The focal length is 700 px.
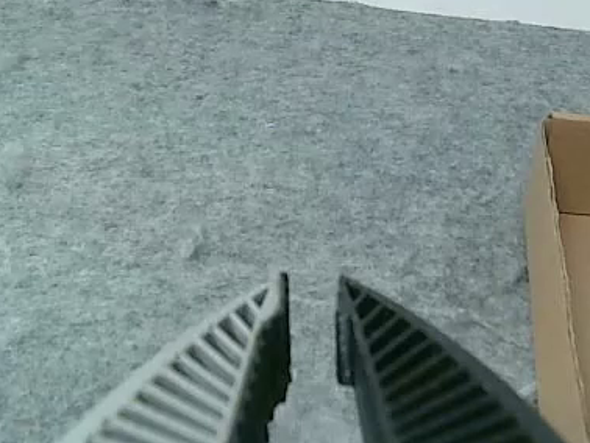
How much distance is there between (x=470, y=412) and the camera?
0.309ft

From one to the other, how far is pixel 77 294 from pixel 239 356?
0.695 feet

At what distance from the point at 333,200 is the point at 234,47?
0.148 meters

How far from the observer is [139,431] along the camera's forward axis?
9.2cm

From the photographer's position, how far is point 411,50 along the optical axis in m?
0.433

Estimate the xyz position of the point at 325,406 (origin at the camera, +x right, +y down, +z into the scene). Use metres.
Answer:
(0.011, 0.064, 0.249)

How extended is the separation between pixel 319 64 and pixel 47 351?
0.755 ft

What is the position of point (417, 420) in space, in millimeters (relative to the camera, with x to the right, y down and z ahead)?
(17, 27, 96)

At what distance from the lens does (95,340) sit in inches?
11.28

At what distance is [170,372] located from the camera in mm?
104

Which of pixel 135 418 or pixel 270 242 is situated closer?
pixel 135 418

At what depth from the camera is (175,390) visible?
101 mm

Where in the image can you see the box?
(554, 248)

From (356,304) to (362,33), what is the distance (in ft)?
1.154

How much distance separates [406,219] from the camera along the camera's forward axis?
0.332m

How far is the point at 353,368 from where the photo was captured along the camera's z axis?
12.1cm

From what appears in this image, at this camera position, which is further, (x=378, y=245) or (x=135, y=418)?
(x=378, y=245)

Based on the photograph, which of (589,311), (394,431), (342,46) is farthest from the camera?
(342,46)
